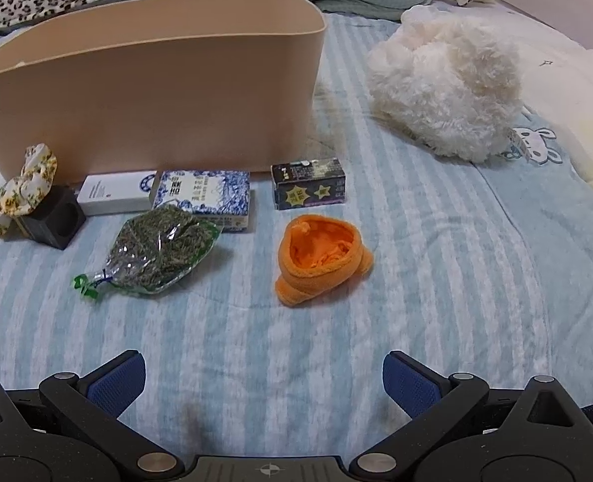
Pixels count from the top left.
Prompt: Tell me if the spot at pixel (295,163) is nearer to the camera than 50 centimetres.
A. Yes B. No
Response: A

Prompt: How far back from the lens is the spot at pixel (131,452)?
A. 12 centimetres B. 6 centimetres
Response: B

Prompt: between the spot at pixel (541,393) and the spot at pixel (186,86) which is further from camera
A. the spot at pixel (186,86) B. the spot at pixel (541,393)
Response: A

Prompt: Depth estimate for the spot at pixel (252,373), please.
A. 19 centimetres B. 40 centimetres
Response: A

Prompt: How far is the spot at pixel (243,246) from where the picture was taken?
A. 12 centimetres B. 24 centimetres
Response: B

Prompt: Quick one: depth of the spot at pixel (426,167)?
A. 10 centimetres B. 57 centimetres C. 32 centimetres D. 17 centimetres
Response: C

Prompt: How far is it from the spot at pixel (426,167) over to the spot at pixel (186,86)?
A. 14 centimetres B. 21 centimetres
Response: B

